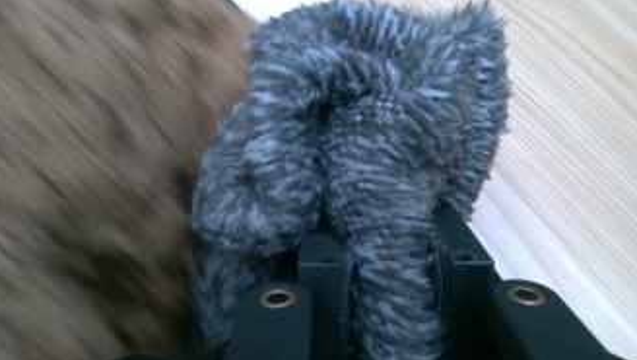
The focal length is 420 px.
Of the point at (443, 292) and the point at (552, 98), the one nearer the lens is the point at (443, 292).
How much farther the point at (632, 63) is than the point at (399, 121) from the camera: 0.118 m.
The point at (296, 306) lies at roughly 0.067 m from the camera.
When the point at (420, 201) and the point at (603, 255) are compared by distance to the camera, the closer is the point at (420, 201).
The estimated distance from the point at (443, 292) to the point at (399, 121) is 0.035 m.
